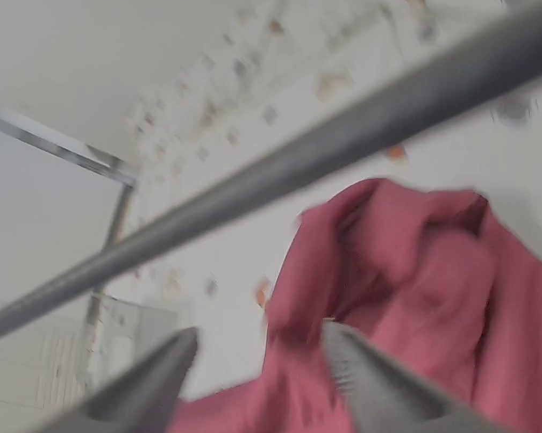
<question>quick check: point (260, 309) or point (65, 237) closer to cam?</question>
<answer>Should be point (260, 309).</answer>
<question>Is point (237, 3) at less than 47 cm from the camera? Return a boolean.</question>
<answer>False</answer>
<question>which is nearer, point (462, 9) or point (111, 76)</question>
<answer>Should be point (462, 9).</answer>
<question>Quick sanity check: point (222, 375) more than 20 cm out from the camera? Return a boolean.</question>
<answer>True</answer>
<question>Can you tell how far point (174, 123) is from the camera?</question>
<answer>That's 97.0 cm.</answer>
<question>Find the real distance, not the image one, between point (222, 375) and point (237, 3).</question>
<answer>That's roughly 104.2 cm.</answer>
